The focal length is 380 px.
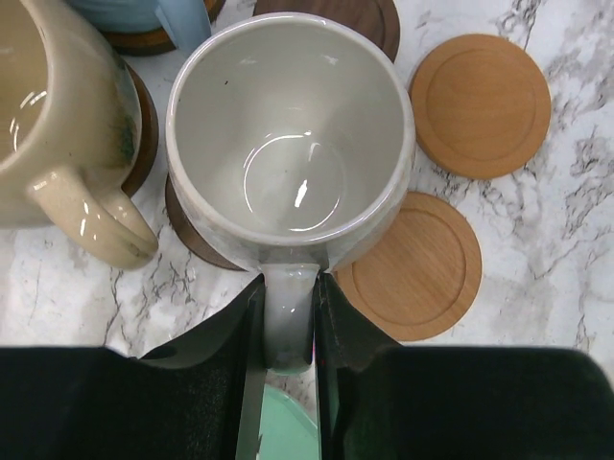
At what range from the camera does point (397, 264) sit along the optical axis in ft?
0.736

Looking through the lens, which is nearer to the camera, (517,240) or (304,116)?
(304,116)

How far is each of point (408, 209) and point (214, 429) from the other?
0.181 meters

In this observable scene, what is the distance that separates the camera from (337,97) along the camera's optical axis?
0.147 metres

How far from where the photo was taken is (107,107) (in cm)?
15.0

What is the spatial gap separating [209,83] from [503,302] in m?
0.211

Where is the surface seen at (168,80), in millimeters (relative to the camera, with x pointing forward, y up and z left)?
(223, 93, 85)

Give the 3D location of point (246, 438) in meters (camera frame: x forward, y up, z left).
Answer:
(0.102, -0.055, 0.018)

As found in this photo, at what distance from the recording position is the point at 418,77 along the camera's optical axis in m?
0.227

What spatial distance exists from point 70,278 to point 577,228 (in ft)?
1.027

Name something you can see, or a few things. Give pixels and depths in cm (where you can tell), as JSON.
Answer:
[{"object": "dark brown coaster", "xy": [188, 225]}, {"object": "light coaster", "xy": [413, 264], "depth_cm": 22.5}, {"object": "marble table", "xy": [577, 287], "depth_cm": 23.8}, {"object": "white mug", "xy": [288, 134], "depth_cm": 17.3}]

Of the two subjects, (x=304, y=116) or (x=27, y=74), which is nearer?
(x=304, y=116)

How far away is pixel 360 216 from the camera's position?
117 mm

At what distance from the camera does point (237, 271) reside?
0.224m

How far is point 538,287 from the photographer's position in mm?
236

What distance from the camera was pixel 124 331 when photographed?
0.219 m

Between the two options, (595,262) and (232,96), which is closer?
(232,96)

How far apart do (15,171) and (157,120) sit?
0.107 metres
